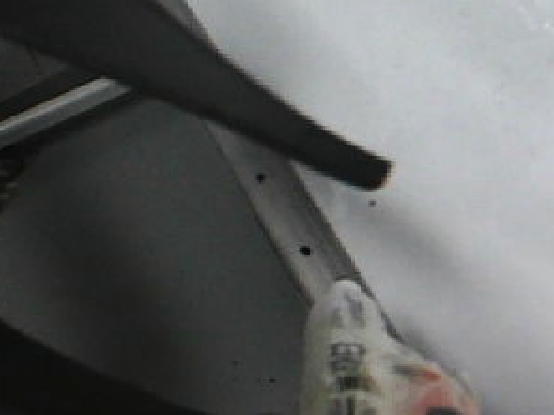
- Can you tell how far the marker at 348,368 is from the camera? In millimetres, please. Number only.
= 118
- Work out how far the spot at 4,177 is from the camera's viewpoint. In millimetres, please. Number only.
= 199
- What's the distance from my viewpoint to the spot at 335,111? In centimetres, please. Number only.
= 27.7
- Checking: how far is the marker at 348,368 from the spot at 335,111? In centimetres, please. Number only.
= 16.6
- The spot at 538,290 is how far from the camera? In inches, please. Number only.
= 9.0
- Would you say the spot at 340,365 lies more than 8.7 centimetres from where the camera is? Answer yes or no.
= Yes.
